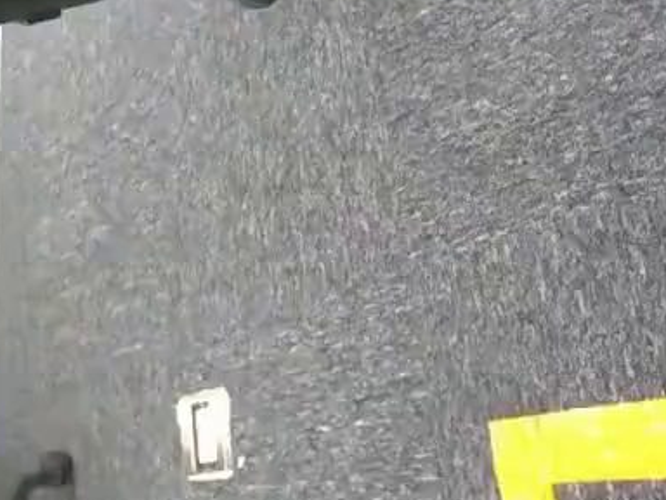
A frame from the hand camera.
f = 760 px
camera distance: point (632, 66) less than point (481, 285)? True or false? true
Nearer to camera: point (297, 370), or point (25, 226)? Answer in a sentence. From the camera's viewpoint, the closer of point (297, 370) and point (25, 226) is point (297, 370).
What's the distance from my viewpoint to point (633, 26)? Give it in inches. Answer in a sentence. The z-distance from the camera to point (633, 26) is 25 inches.
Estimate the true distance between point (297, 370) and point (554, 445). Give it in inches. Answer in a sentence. Taking depth into account, point (297, 370) and point (554, 445) are 14 inches apart.
